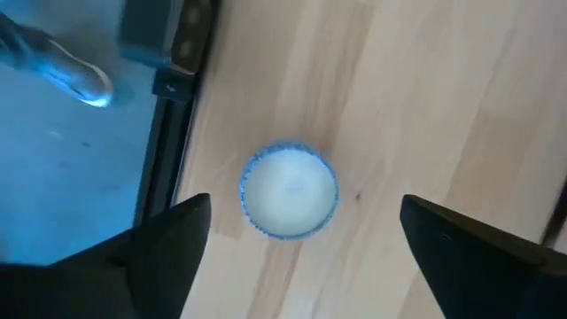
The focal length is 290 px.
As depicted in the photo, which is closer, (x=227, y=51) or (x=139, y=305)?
(x=139, y=305)

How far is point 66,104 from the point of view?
7.58 inches

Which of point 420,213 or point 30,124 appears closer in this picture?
point 420,213

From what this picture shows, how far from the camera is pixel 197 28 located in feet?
0.527

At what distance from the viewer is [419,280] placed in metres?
0.224

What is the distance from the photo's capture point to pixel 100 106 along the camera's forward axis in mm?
192

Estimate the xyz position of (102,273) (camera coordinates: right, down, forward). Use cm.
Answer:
(-3.4, 2.2, 5.4)

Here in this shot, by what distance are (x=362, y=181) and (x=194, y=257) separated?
14.5 cm

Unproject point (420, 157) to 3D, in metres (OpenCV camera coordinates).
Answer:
(0.099, -0.001, 0.206)

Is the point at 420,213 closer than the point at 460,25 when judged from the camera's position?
Yes

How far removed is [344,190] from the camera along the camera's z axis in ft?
0.685

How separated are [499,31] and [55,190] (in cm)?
32.7

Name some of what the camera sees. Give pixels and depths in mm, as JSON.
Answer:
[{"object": "small white candle", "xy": [289, 191], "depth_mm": 176}]

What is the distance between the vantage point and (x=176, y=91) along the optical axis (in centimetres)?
18.6

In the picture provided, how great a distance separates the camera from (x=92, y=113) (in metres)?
0.194

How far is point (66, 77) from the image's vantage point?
0.569 ft

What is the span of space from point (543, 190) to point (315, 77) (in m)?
0.192

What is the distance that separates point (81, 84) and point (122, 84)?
0.075 feet
